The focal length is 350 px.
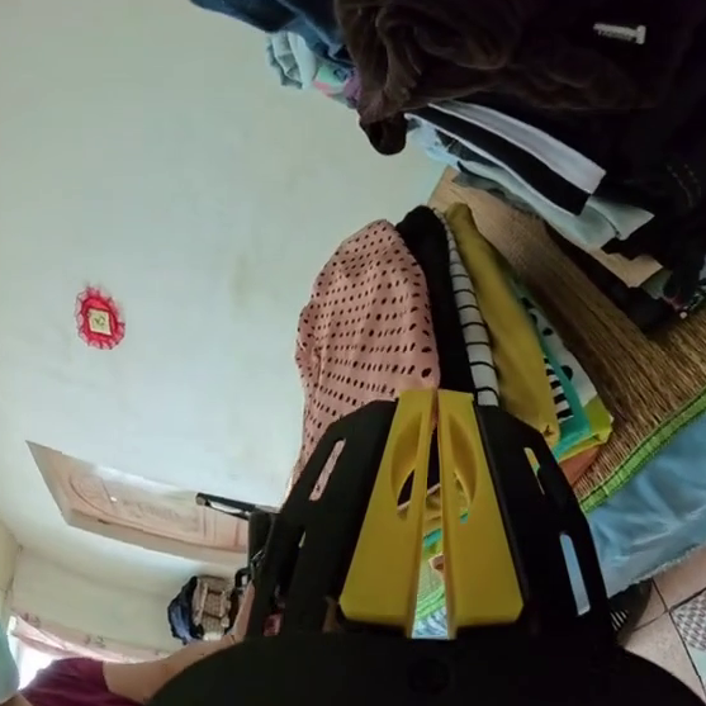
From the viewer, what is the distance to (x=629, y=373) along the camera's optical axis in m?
0.275

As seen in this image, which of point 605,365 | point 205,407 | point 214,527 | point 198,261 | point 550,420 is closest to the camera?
point 550,420

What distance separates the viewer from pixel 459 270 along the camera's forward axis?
0.339 m

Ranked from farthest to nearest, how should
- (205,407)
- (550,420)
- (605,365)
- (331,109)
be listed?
(205,407)
(331,109)
(605,365)
(550,420)

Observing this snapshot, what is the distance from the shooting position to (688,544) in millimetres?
316

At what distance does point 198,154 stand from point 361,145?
0.477 meters

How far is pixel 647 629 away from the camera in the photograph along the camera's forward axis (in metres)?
0.509

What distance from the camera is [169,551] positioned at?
249.8cm

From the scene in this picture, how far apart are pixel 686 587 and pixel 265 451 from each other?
1.738 m

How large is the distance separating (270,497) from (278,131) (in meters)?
1.778

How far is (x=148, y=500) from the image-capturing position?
215.8 centimetres

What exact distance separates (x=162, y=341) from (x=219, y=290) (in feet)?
1.148

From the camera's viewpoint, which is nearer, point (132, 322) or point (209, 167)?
point (209, 167)

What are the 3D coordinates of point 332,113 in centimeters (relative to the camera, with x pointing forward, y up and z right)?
(88.5, 65.9, -8.5)

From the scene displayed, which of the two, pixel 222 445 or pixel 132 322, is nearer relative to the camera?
pixel 132 322

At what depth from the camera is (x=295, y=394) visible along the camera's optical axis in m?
1.481

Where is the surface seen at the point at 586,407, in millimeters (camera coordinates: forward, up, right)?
(247, -41, 190)

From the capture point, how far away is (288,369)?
1403 millimetres

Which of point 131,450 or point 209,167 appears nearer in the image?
point 209,167

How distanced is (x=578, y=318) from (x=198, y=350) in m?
1.319

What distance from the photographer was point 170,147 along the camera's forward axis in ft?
3.043

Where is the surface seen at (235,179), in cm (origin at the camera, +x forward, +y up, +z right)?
(99.7, 51.4, -36.5)

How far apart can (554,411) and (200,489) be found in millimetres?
2144
